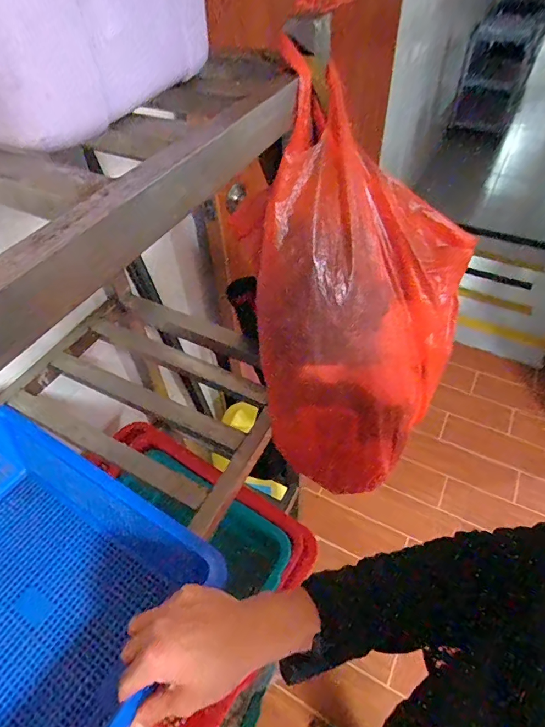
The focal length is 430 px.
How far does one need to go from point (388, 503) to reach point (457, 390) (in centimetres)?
62.1

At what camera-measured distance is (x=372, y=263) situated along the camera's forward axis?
492 mm

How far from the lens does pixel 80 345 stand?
0.825m

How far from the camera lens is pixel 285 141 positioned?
1.387 ft

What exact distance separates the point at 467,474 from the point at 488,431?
21.2cm

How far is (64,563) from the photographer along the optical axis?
0.548 metres

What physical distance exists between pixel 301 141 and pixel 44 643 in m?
0.628

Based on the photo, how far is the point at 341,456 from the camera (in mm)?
602

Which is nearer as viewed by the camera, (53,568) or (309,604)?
(309,604)

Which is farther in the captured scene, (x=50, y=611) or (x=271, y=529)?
(x=271, y=529)

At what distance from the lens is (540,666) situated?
360mm

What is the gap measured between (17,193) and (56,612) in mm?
486

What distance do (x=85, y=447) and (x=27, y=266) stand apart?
51.3cm

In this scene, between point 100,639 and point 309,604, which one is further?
point 100,639

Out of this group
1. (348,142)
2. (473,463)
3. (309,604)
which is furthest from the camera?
(473,463)

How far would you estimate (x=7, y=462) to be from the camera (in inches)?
23.49

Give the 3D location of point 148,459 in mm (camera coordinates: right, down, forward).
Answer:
(-187, 145, 646)

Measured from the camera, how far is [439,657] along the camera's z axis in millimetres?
394

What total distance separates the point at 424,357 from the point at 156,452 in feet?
1.354

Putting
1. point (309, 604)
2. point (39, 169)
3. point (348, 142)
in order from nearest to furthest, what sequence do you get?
point (39, 169) → point (309, 604) → point (348, 142)

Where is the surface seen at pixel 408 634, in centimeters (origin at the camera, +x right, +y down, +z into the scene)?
(12.7, 25.3, 40.1)

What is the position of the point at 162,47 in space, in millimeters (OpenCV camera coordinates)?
(-88, -253, 343)

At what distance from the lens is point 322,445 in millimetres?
606
